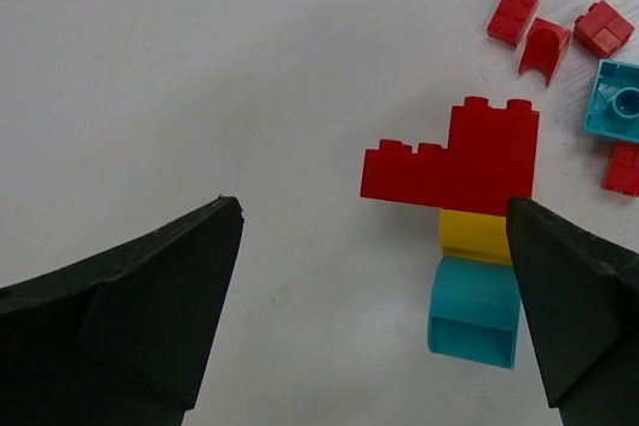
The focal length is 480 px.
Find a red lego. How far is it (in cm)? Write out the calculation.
Position in the image: (600, 30)
Endpoints: (586, 13), (620, 48)
Apparent size = √((620 - 586)² + (48 - 13)²) = 49 px
Physical size ≈ 2.1 cm
Depth = focal length · physical size / apparent size = 480 · 2.1 / 49 = 20.6 cm
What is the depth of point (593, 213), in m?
0.213
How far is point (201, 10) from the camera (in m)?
0.288
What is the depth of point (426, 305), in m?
0.232
